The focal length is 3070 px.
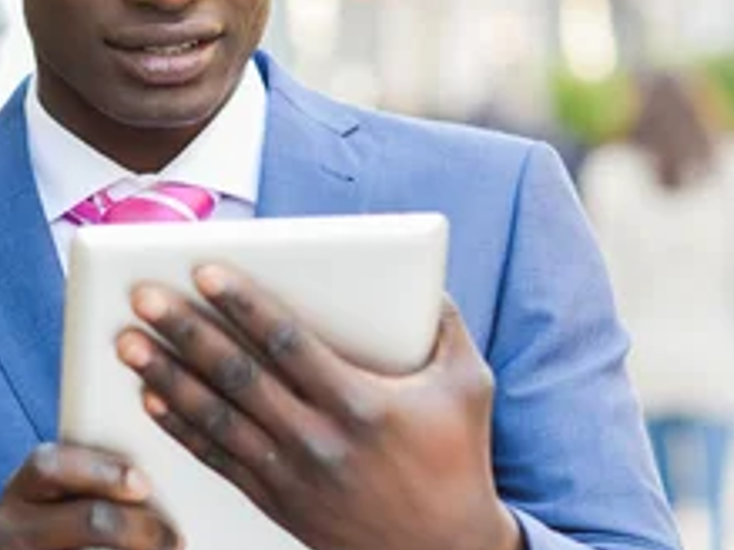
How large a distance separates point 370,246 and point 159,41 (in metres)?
0.46

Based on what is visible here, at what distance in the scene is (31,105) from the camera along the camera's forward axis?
7.77 feet

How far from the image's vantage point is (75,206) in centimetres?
233

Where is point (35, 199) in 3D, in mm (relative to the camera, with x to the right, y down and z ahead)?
(-252, -57, 2328)

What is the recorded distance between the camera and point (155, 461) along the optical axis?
186 centimetres

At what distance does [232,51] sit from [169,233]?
446 millimetres

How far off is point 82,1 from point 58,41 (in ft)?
0.16

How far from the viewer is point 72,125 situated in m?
2.33

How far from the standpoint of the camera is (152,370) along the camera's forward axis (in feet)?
5.74

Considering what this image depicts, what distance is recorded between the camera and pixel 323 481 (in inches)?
69.8

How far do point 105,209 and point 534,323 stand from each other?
340 mm

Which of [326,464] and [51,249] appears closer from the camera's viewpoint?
[326,464]

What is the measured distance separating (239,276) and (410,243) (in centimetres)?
10

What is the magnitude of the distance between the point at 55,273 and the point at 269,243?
0.58 meters

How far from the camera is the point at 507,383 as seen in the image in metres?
2.22

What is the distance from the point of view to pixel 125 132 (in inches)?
90.4

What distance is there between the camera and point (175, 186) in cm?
229

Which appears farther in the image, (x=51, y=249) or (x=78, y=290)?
(x=51, y=249)

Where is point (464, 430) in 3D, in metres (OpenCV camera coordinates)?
(0.06, 0.09, 1.82)

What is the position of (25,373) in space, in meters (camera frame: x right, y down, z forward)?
(-0.26, 0.07, 2.29)
